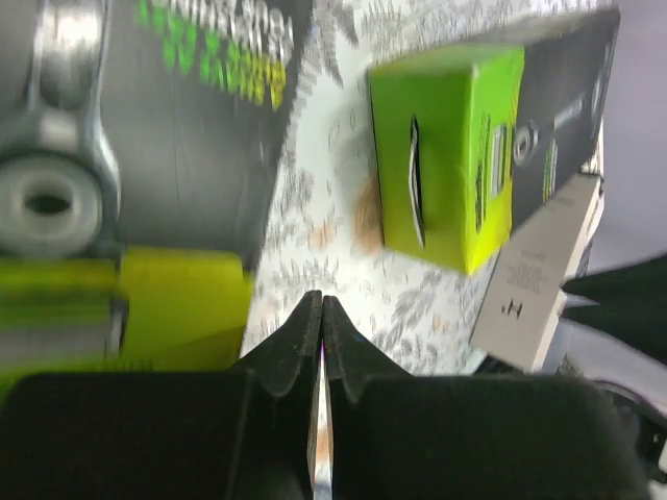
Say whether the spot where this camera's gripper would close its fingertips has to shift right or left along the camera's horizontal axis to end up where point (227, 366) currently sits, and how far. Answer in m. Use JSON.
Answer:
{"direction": "left", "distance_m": 0.025}

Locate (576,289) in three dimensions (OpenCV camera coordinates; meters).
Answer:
(0.147, 0.021, 0.236)

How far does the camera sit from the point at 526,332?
1.111 ft

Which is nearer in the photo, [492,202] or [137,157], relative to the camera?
[137,157]

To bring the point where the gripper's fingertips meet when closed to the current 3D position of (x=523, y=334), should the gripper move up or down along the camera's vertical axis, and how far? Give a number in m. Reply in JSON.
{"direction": "down", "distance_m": 0.050}

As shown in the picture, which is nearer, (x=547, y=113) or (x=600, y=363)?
(x=547, y=113)

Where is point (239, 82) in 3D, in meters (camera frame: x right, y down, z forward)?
(-0.019, -0.037, 0.089)

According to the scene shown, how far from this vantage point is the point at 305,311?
121 millimetres

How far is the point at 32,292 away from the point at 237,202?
1.75 inches

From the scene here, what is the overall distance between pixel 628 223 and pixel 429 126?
516mm

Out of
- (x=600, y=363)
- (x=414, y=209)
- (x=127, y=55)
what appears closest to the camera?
(x=127, y=55)

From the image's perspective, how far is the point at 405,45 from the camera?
0.663ft

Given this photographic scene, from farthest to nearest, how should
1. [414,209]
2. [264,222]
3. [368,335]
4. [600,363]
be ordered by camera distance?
[600,363]
[368,335]
[414,209]
[264,222]

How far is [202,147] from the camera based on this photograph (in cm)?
8.7

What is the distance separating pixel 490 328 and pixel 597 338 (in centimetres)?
43.6

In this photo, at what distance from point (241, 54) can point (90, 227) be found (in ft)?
0.15

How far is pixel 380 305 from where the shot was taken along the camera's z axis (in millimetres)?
251

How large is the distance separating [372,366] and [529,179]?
0.19 meters

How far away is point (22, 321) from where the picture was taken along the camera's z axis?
0.07 m

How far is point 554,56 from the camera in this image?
0.20m

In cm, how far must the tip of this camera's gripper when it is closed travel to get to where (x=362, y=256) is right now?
8.0

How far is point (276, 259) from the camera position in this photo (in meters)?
0.18

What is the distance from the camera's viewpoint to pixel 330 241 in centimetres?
20.3

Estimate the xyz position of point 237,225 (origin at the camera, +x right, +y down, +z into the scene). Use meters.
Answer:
(-0.021, -0.007, 0.099)

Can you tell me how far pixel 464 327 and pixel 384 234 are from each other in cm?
16.8

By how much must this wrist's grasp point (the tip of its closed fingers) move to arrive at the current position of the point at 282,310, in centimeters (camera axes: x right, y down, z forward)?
(-1.9, 0.9, 4.4)

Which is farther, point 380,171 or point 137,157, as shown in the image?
point 380,171
